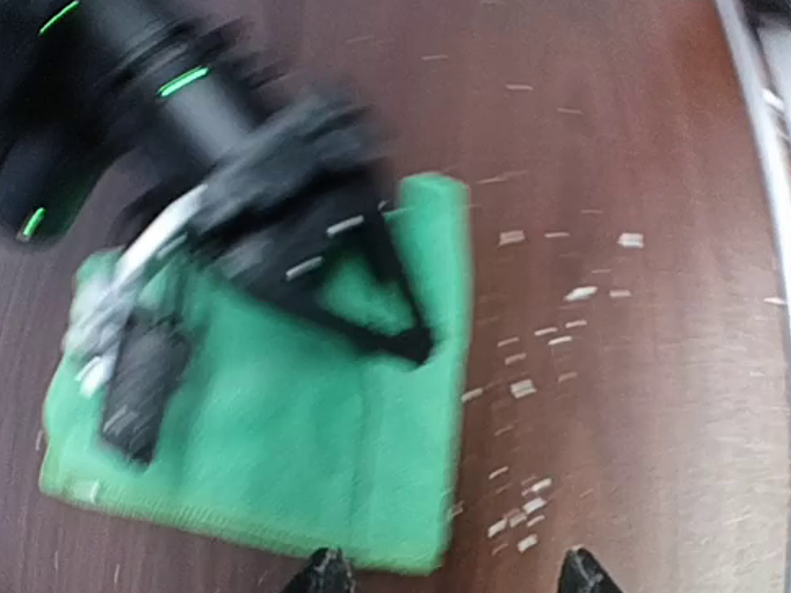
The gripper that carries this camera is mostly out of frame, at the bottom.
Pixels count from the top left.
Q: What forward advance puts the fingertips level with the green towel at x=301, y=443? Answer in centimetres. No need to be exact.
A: It's 12 cm.
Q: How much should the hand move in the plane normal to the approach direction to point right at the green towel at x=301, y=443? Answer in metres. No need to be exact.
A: Move the gripper 0.06 m to the left and 0.07 m down.
